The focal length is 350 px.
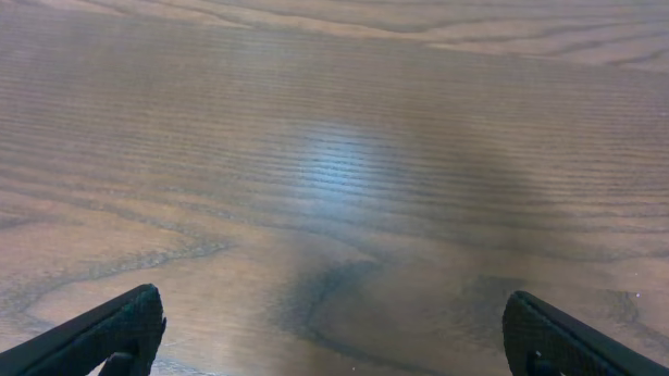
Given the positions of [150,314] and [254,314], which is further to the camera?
[254,314]

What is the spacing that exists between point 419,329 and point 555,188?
0.125 metres

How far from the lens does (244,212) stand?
202 millimetres

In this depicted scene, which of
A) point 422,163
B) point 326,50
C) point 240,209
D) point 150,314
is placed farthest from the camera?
point 326,50

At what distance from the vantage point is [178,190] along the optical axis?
0.207 m

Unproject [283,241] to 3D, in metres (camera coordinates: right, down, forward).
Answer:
(-0.028, 0.030, 0.195)

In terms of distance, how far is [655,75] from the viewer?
10.70 inches

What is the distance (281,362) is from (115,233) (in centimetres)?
11.5

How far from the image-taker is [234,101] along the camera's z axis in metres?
0.242

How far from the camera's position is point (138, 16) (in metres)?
0.281

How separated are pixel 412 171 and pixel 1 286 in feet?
0.759

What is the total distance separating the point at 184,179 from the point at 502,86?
23.0 cm

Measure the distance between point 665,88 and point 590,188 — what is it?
124mm

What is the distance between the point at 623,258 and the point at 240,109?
0.248 m

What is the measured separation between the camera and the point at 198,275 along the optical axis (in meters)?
0.184

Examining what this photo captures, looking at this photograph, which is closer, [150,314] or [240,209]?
[150,314]

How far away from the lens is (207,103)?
240mm

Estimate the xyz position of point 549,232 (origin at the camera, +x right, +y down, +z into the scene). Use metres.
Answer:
(0.124, 0.026, 0.205)

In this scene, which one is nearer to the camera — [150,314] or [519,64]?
[150,314]

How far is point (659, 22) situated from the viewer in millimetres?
304

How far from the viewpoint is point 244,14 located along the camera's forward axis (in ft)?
0.941

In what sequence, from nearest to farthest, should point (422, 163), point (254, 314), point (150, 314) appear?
point (150, 314) → point (254, 314) → point (422, 163)

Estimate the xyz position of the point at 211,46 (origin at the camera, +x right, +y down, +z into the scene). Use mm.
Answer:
(-94, -109, 267)
